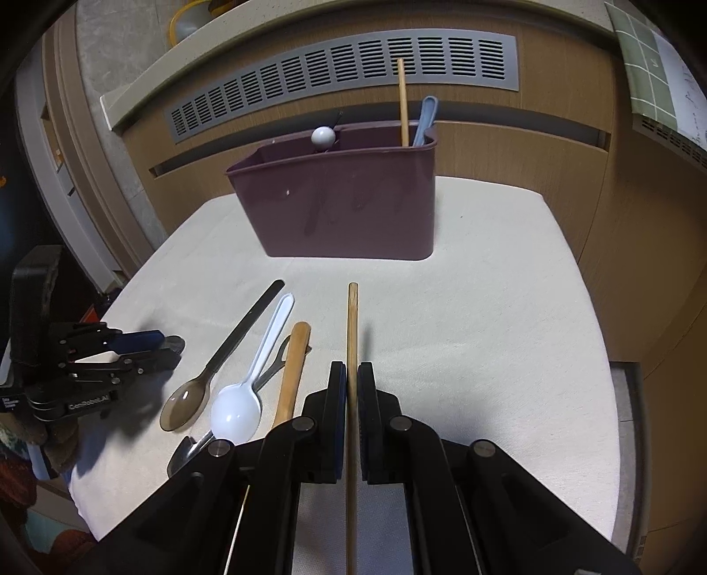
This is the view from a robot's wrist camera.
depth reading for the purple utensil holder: 20.8 cm.
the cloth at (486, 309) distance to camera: 18.8 cm.
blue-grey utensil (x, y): (425, 119)
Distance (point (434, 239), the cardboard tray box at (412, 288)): No cardboard tray box in view.
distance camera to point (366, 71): 25.8 cm.
